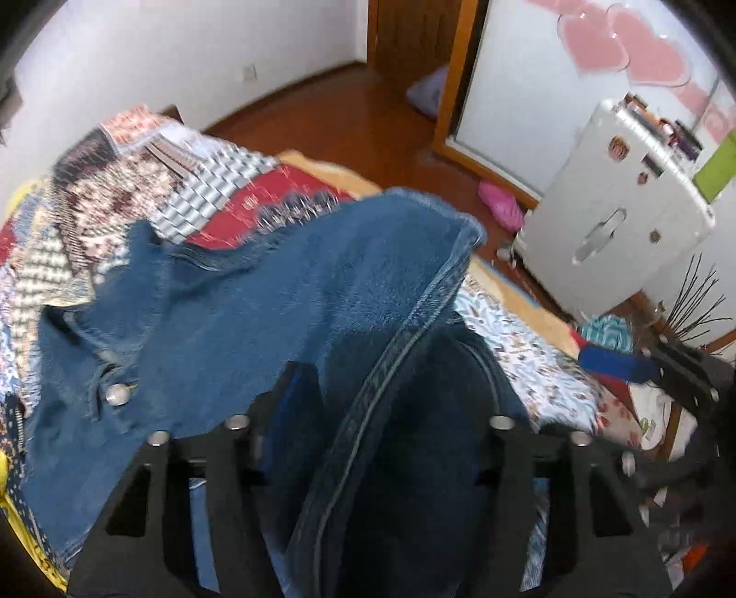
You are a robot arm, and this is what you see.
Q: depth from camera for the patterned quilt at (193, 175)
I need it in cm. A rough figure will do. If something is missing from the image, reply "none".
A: 28cm
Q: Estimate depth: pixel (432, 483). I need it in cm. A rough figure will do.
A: 12cm
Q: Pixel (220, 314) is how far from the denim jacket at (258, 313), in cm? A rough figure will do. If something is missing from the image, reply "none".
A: 3cm
